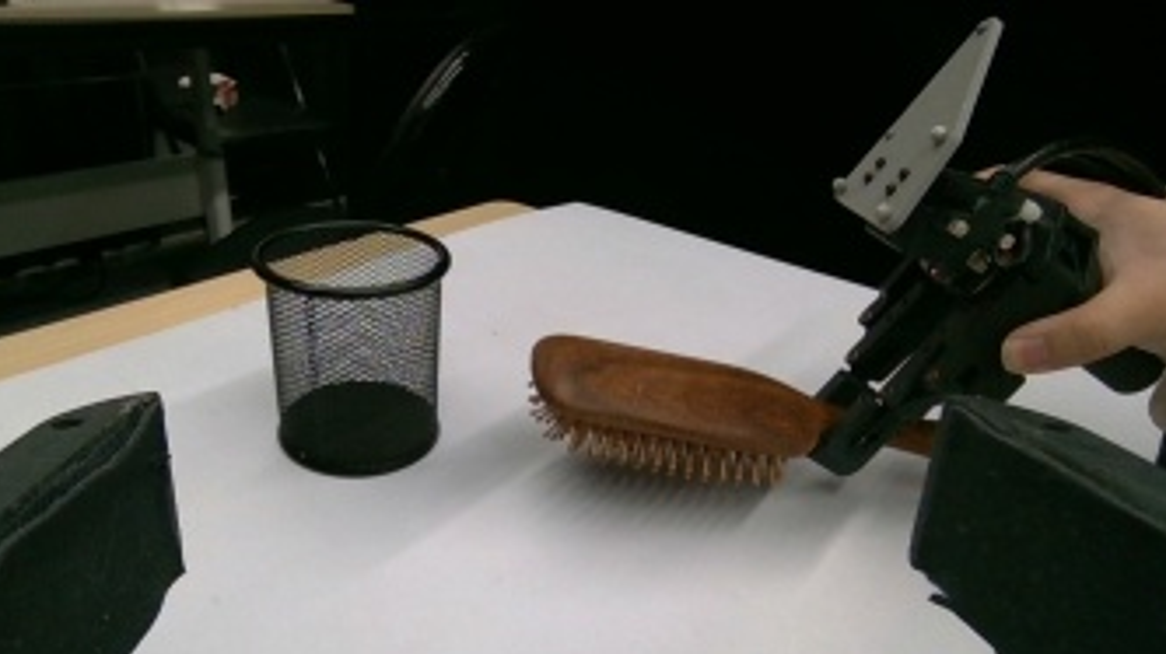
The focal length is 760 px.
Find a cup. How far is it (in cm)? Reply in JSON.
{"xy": [351, 271], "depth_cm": 38.8}
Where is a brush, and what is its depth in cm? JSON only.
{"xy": [684, 417], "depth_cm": 33.5}
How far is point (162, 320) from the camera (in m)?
0.532
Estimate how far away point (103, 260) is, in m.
2.196
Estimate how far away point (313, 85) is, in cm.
229.4
